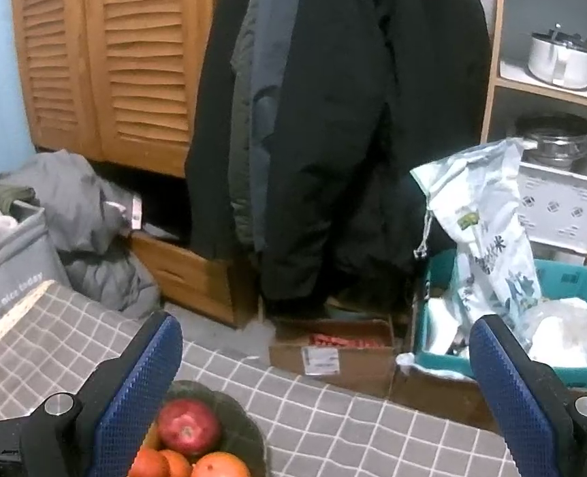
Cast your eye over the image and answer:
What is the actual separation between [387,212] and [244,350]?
0.57 metres

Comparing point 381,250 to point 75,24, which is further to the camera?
point 75,24

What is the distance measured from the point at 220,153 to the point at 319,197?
20.7cm

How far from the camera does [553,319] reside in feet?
1.93

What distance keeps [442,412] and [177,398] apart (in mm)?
450

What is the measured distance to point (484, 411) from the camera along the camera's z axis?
0.62 m

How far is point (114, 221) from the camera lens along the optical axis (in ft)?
3.22

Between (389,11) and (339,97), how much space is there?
0.17m

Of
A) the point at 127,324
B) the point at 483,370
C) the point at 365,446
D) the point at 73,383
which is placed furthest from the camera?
the point at 127,324

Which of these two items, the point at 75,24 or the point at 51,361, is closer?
the point at 51,361

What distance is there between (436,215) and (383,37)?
28.9 cm

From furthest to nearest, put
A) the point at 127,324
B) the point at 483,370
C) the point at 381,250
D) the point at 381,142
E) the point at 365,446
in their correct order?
1. the point at 381,250
2. the point at 381,142
3. the point at 127,324
4. the point at 365,446
5. the point at 483,370

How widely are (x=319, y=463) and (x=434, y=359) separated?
258mm

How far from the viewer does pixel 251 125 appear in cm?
66.9

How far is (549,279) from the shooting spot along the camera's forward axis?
72.9 centimetres

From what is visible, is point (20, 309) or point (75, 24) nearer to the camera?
point (20, 309)

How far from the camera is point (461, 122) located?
712mm

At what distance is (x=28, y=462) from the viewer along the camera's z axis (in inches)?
2.27

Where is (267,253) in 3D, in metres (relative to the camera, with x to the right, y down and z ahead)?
(-0.046, 0.025, 0.728)

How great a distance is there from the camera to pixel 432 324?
0.68 metres

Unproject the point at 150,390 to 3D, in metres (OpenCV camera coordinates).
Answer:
(-0.035, 0.037, 0.095)

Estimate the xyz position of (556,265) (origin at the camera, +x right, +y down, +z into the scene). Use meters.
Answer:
(0.521, 0.062, 0.721)

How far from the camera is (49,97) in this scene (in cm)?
100.5
